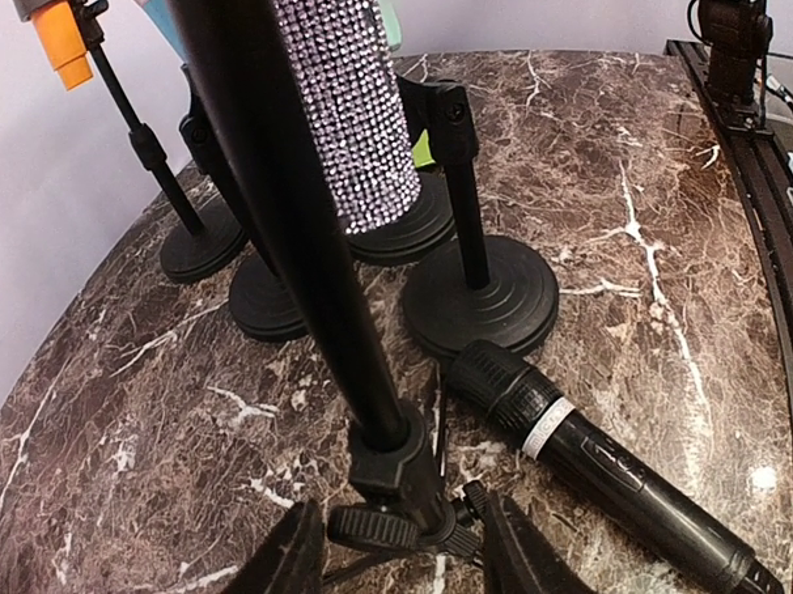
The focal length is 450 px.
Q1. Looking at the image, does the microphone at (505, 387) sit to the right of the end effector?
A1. yes

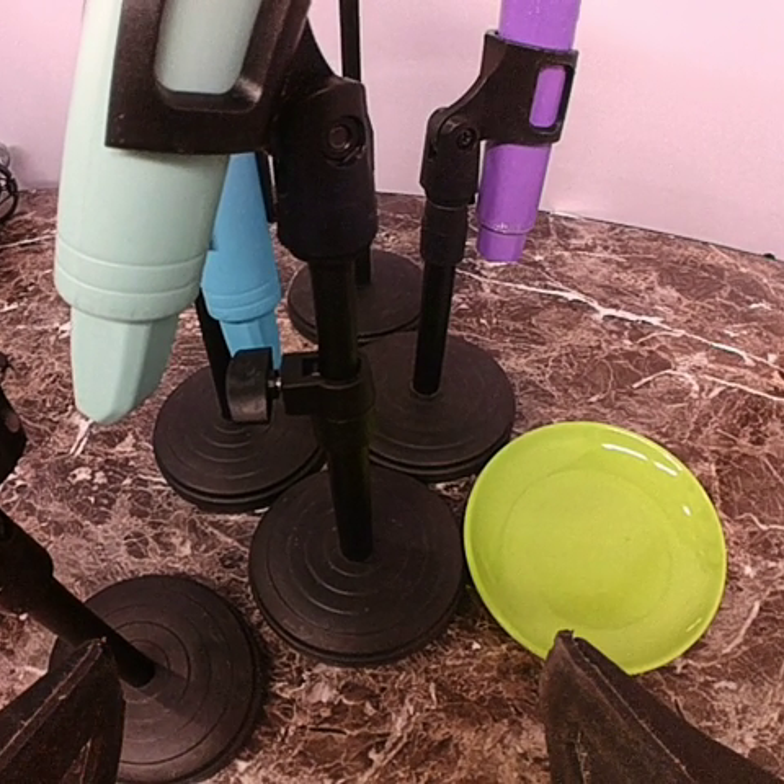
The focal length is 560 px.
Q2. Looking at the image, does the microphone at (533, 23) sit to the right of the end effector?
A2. yes

